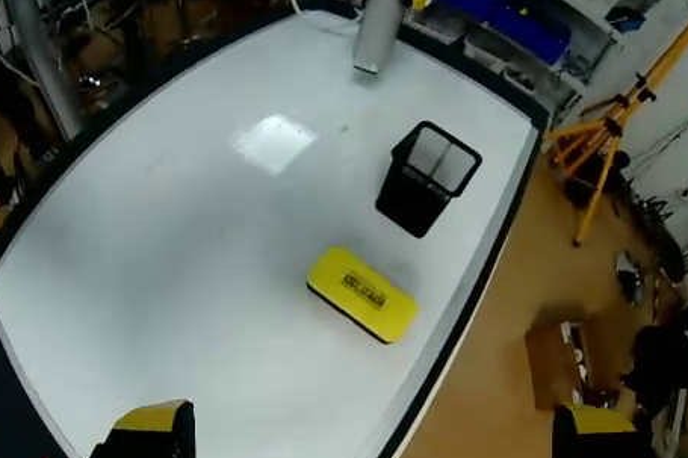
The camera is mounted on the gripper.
Q: In this picture, how far from the camera is the yellow rectangular eraser?
[A] 31 cm
[B] 17 cm
A: A
Q: How wide must the gripper open to fit around the yellow rectangular eraser?
[A] 5 cm
[B] 21 cm
[C] 10 cm
A: A
Q: What's the overall length of the yellow rectangular eraser?
[A] 3 cm
[B] 5 cm
[C] 11 cm
[D] 23 cm
A: C
